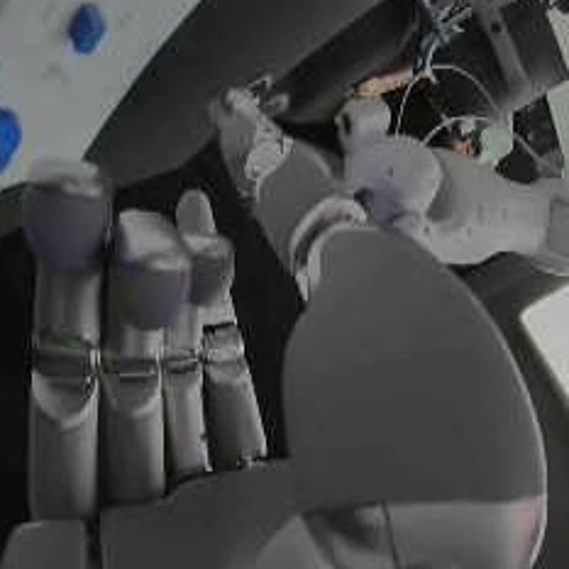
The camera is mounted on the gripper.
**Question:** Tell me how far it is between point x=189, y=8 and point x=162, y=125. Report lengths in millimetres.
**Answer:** 238 millimetres

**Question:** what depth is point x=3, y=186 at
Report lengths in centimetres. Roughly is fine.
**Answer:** 24 centimetres

